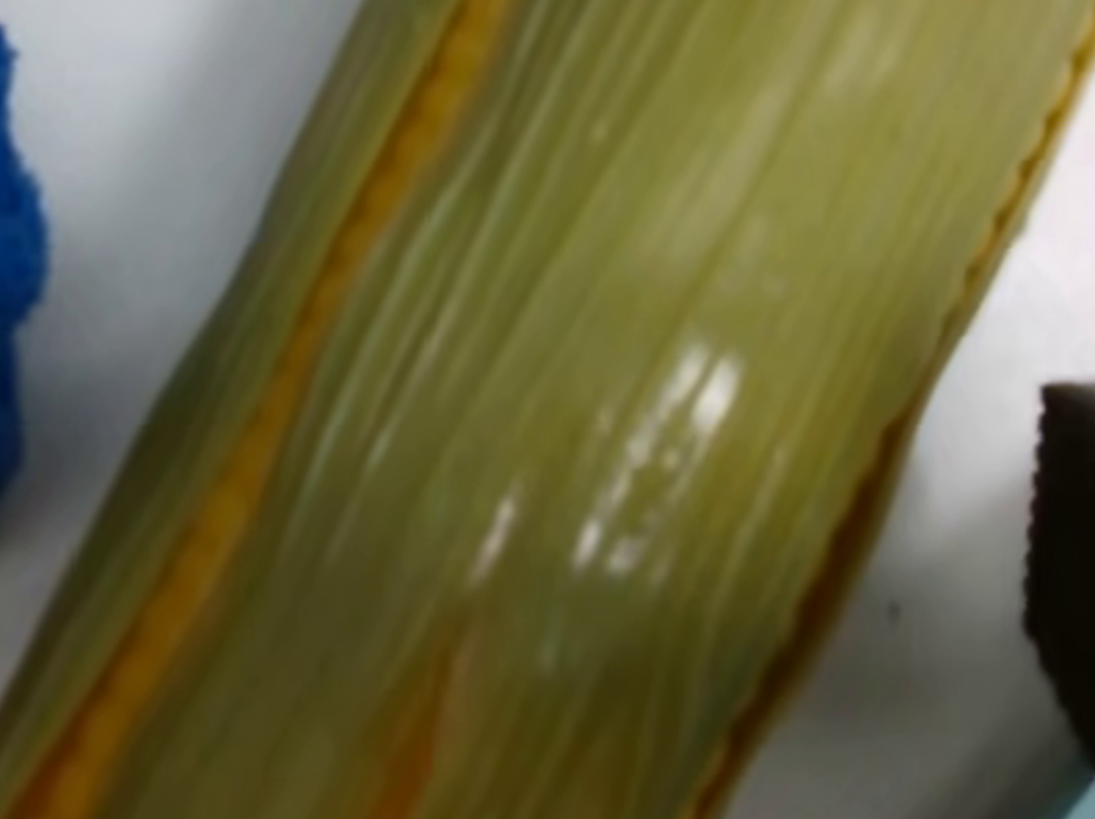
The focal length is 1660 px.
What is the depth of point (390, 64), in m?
0.110
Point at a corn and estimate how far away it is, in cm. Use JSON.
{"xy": [649, 235], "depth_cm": 9.6}
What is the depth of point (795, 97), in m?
0.098
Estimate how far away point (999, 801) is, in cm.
14.0
